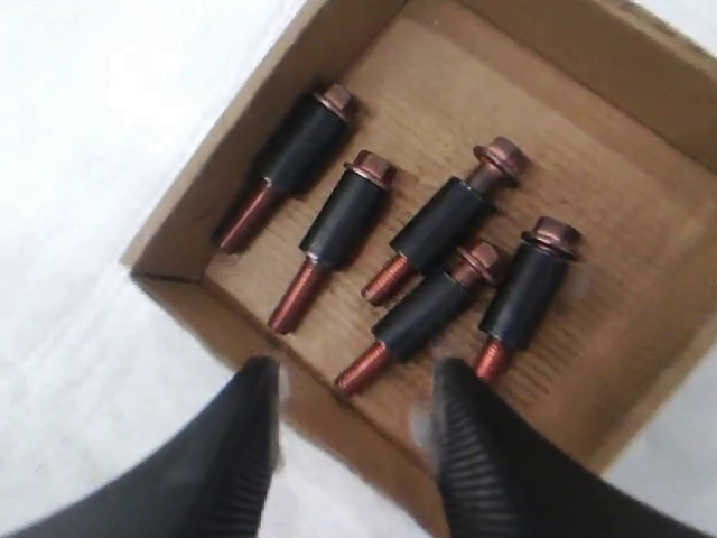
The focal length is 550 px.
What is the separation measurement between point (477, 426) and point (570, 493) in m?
0.02

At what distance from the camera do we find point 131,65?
0.22 m

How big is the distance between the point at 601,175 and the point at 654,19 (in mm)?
52

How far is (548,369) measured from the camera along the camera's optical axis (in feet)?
0.62

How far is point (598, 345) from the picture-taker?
18.7 centimetres

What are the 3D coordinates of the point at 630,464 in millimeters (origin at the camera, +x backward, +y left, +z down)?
(-187, -91, 74)

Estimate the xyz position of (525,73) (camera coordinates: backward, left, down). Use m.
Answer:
(-0.195, -0.059, -0.061)

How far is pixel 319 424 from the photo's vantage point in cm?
18.4

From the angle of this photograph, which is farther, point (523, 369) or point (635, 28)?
point (523, 369)

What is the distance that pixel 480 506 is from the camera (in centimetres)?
8.5

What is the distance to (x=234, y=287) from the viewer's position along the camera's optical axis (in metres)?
0.20

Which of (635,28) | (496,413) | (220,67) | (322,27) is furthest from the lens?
(220,67)

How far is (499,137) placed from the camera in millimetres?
194

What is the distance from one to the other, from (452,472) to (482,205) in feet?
0.34

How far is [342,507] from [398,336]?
68 millimetres

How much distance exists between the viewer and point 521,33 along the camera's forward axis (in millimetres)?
187

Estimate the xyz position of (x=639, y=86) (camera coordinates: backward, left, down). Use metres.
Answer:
(-0.170, -0.086, -0.049)

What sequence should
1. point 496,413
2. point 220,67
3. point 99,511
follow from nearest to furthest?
point 99,511, point 496,413, point 220,67

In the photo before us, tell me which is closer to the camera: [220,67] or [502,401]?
[502,401]

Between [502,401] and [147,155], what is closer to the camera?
[502,401]

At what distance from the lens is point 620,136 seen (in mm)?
190

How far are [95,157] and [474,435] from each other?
189 mm

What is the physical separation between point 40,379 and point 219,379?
72 millimetres
